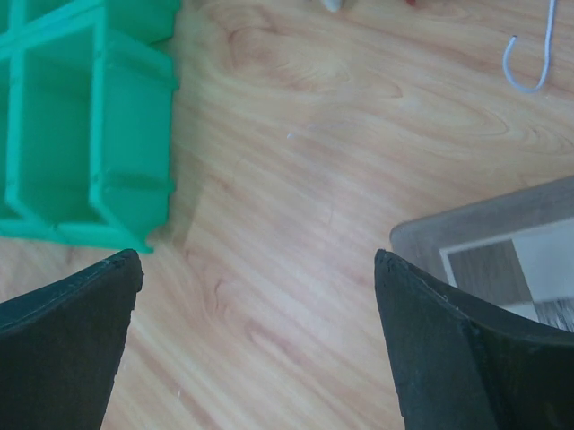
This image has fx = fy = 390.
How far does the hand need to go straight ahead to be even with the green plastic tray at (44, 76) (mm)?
229
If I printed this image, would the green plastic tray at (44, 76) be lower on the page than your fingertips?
no
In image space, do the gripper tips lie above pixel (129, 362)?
yes
